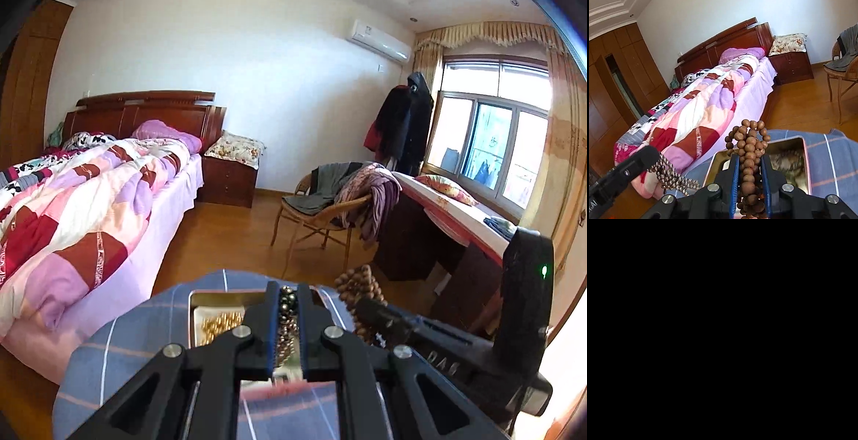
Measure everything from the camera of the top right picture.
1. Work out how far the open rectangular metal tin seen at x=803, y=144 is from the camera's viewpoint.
about 9 in
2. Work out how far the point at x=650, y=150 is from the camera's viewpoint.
about 5 in
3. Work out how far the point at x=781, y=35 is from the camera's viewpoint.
about 75 in
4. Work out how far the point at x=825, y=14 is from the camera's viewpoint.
about 56 in
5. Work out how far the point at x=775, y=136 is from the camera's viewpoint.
about 14 in
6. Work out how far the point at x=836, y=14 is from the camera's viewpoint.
about 52 in
